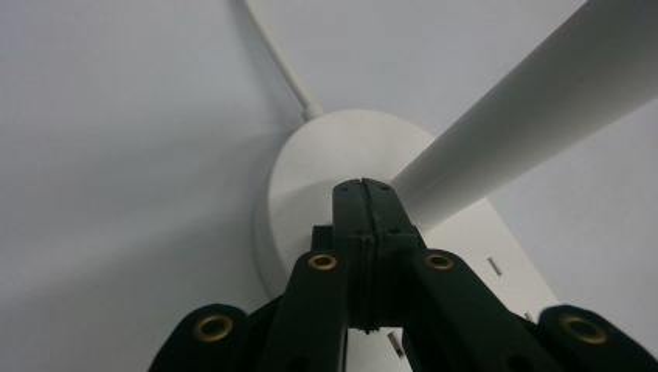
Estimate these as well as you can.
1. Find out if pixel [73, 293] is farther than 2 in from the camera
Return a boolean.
True
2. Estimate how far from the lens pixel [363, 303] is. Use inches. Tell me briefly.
Estimated at 3.0 in.
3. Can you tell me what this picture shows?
A dark gripper with its fingers closed is in front of a white device that has a rounded base, a thick white pole and a white cable, all on a pale surface.
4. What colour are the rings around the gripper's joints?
Brass or gold
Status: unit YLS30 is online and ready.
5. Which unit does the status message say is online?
The status message says unit YLS30 is online.
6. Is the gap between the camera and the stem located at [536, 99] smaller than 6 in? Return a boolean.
True
